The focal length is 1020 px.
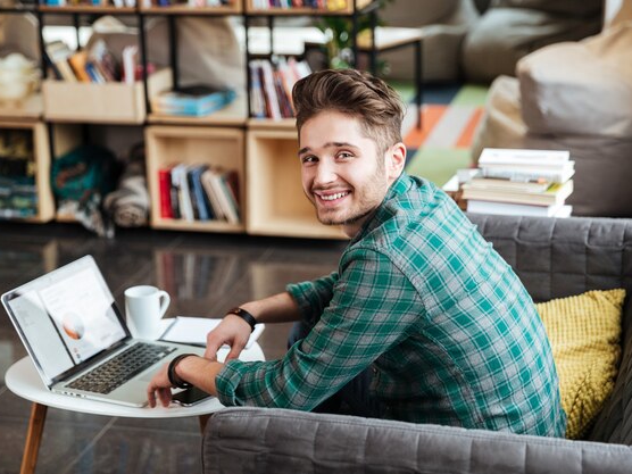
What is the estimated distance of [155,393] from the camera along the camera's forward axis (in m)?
1.99

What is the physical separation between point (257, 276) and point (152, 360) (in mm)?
2068

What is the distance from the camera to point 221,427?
59.5 inches

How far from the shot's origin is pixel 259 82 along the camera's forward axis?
4.56 metres

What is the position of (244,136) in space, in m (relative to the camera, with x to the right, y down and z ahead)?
(-0.33, -0.46, 4.65)

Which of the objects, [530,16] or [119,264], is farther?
[530,16]

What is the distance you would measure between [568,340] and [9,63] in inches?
136

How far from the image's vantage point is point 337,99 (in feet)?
5.80

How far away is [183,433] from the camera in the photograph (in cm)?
297

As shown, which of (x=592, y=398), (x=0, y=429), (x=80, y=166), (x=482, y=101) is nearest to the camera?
(x=592, y=398)

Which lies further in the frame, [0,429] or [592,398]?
[0,429]

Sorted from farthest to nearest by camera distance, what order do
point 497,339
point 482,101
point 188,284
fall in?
point 482,101
point 188,284
point 497,339

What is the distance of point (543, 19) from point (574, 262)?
606 centimetres

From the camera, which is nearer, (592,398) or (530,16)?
(592,398)

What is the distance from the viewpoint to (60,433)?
2985 millimetres

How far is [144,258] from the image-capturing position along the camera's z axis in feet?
14.9

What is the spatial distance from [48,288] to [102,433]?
0.92 metres

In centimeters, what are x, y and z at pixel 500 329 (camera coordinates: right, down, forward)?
(32, 16, 176)

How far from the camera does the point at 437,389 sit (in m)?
1.78

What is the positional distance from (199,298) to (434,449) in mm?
2706

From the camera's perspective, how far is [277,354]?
3.50m

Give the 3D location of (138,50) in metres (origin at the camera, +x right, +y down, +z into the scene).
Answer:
(-0.87, -0.91, 4.94)

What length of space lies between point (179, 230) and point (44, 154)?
0.75 metres
